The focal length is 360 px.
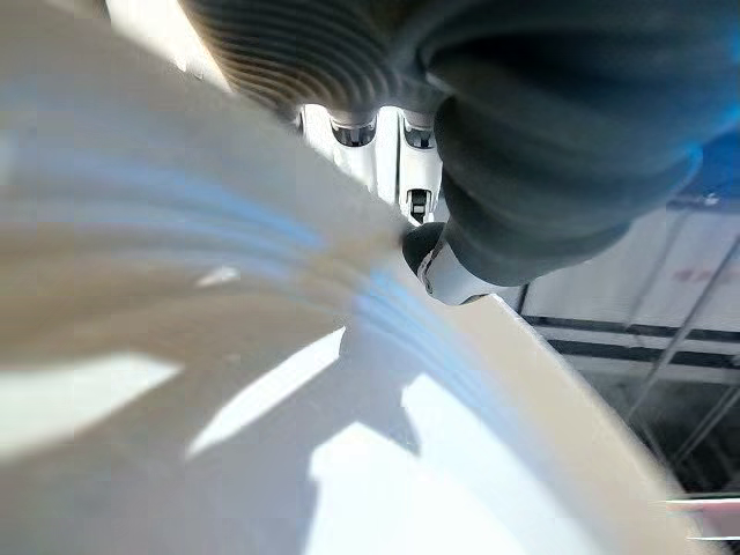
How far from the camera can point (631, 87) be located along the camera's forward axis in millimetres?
49

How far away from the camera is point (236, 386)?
11.0 centimetres

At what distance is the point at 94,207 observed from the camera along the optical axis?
9.6 cm

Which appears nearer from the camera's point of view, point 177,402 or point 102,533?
point 102,533

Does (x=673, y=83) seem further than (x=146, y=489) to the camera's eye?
No

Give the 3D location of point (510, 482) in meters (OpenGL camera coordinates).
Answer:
(0.050, -0.070, -0.138)

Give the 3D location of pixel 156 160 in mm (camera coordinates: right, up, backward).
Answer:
(-62, 39, -102)

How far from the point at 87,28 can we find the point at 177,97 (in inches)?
0.87

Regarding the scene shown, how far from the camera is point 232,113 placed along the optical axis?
0.107m

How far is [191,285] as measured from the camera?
0.113m

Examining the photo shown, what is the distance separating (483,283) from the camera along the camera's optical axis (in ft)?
0.301

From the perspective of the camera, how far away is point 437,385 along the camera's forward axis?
14.5 centimetres

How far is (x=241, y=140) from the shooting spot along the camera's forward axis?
0.111m

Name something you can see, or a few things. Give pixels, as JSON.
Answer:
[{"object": "plate", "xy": [230, 383]}]

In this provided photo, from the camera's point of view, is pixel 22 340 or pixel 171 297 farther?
pixel 171 297

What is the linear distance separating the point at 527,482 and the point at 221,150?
0.159 m

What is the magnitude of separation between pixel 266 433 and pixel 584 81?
0.361 feet

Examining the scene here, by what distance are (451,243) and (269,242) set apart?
0.064 meters
